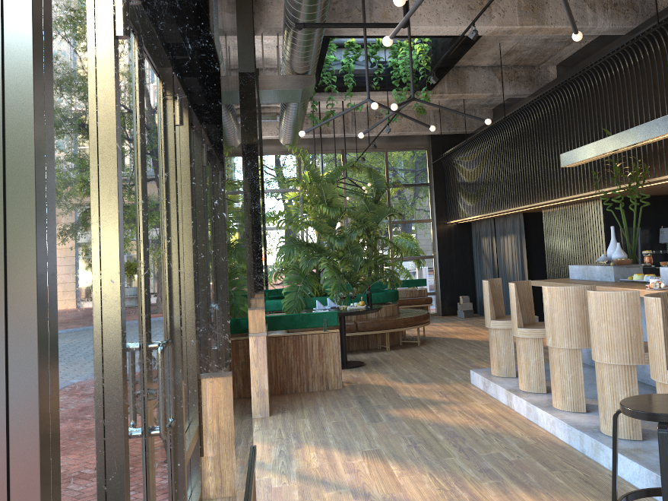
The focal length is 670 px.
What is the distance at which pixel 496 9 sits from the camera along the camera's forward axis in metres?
7.48

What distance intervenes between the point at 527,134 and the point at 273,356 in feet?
17.0

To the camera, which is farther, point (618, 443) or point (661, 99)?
point (661, 99)

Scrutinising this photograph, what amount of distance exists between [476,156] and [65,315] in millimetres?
11625

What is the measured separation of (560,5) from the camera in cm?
755

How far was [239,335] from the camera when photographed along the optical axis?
193 centimetres

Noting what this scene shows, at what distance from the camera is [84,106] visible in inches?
60.2

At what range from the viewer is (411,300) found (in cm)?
1429

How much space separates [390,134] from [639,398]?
11587 mm

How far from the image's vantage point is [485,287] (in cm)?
686

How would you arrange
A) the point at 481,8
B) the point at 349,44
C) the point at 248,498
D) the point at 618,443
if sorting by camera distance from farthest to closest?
1. the point at 349,44
2. the point at 481,8
3. the point at 618,443
4. the point at 248,498

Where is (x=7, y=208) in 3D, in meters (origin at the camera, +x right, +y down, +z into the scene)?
(-0.67, -0.09, 1.45)

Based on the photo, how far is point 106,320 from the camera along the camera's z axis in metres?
1.53

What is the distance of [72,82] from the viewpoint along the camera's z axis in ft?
5.01

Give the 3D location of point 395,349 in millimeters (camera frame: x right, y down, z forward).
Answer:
(939, 1486, 10281)

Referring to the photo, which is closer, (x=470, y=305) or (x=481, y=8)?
(x=481, y=8)

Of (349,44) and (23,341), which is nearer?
(23,341)

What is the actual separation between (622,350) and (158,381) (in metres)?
3.64

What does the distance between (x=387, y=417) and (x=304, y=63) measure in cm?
369

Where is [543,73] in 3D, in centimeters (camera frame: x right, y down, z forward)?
(351, -296, 1092)

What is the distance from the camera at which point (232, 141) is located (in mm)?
1978

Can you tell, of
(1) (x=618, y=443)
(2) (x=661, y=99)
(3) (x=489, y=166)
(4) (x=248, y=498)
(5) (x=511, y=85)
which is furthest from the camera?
(3) (x=489, y=166)

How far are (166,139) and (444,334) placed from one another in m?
10.4
